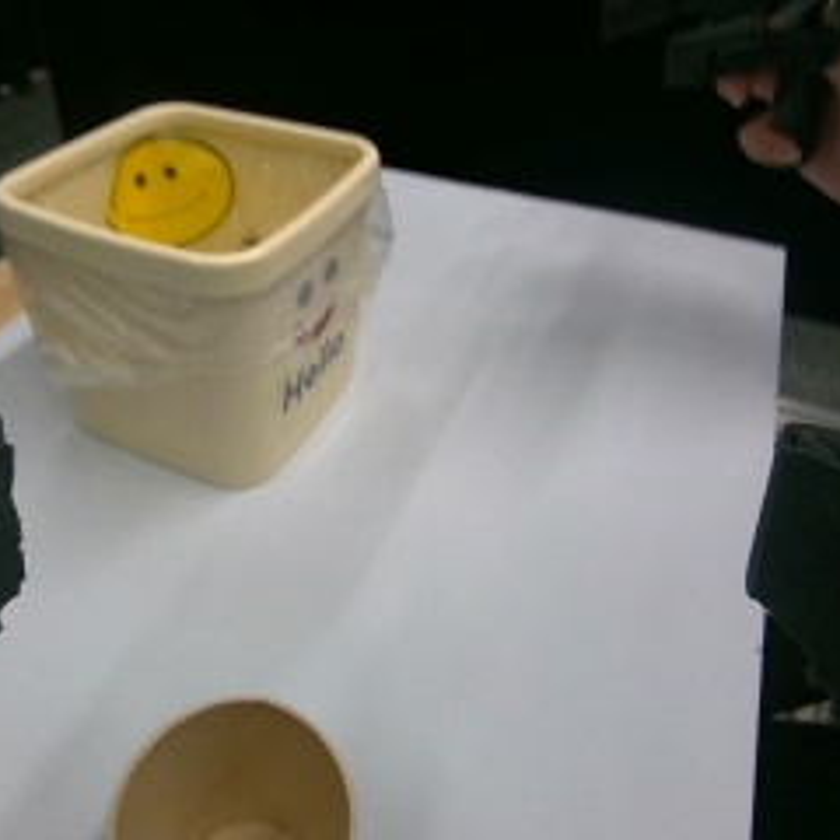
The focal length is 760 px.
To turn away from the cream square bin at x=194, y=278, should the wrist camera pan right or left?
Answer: right
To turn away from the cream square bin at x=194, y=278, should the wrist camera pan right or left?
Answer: right
